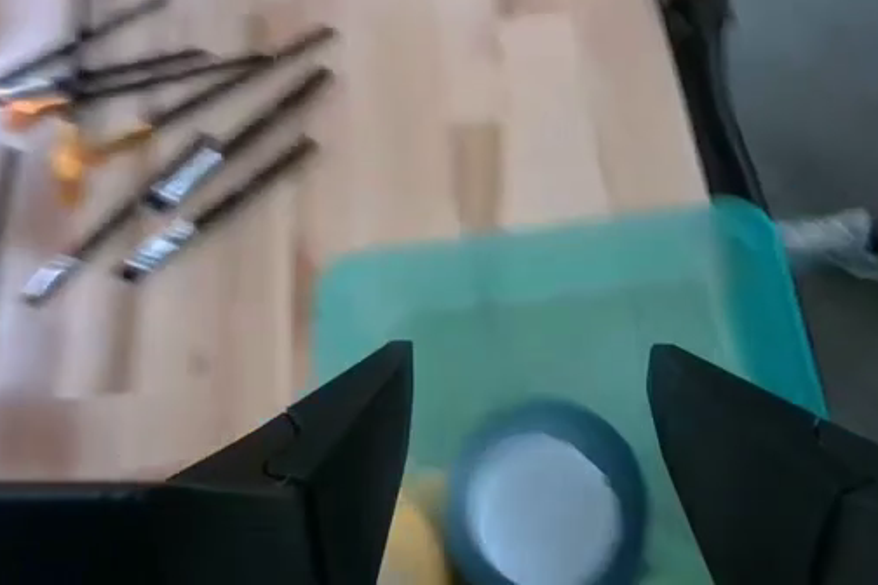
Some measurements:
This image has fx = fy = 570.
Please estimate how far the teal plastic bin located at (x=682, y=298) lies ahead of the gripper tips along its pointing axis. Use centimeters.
Roughly 16.6 centimetres.
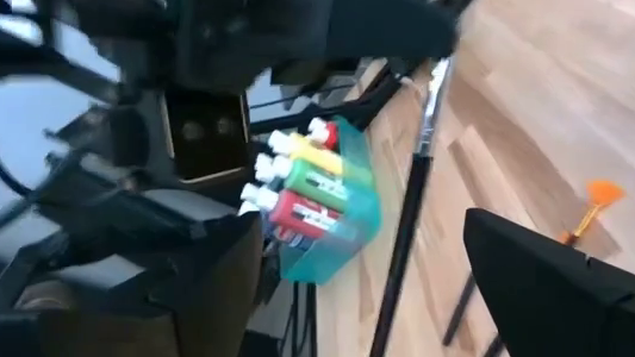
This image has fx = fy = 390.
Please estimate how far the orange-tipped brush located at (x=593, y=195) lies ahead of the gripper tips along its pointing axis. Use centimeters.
Roughly 18.2 centimetres.
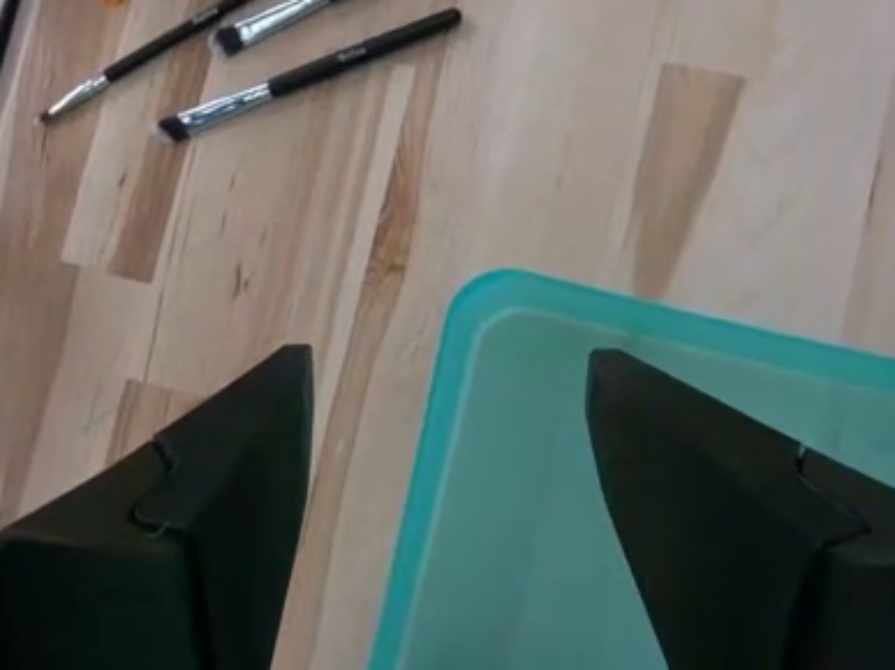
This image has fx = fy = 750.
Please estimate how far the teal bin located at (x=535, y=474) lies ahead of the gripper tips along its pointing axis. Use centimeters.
Roughly 14.2 centimetres.
